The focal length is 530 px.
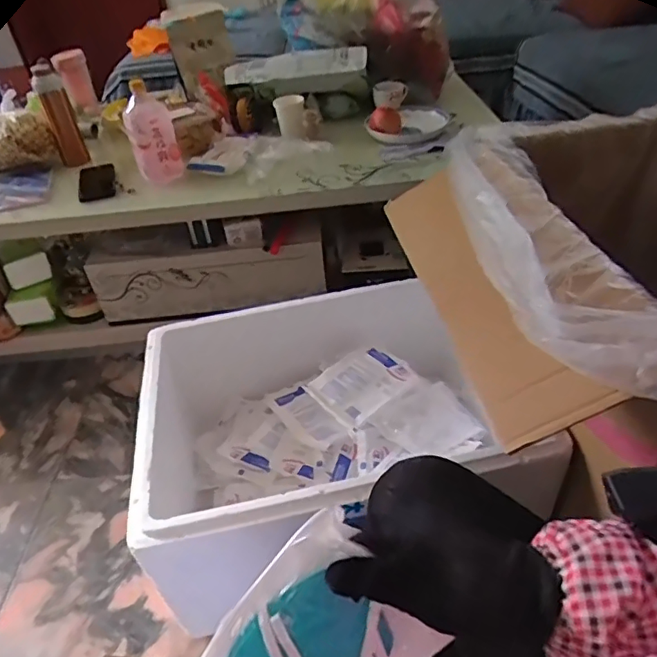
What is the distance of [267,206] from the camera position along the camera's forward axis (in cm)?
110.8

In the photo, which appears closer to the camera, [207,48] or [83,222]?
[83,222]

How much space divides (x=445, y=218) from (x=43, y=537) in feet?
3.018

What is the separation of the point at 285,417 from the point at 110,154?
91.8cm

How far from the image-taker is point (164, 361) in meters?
0.927

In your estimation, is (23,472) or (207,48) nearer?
(23,472)

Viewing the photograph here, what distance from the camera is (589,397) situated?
1.605 feet

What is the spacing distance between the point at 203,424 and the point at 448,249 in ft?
1.956

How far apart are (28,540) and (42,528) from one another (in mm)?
29

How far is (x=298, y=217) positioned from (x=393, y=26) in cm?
50.6

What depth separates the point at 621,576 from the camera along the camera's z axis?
312 millimetres

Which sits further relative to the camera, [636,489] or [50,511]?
[50,511]

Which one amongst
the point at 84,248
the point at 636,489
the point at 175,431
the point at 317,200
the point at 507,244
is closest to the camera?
the point at 636,489

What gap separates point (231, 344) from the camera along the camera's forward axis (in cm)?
99.5

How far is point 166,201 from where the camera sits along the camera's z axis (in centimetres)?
113.0

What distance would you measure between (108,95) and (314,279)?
132.1 cm

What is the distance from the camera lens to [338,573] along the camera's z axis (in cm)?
34.0

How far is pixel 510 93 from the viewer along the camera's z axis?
1863mm

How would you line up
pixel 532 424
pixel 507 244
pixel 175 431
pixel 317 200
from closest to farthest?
pixel 532 424
pixel 507 244
pixel 175 431
pixel 317 200

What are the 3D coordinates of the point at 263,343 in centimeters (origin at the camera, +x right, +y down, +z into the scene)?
(-12.2, 2.8, 100.9)

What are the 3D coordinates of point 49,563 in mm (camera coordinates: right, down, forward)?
(-497, 420, 951)

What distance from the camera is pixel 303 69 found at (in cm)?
128.2

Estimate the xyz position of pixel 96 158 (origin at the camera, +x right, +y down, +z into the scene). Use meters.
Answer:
(-0.619, -0.453, 1.424)
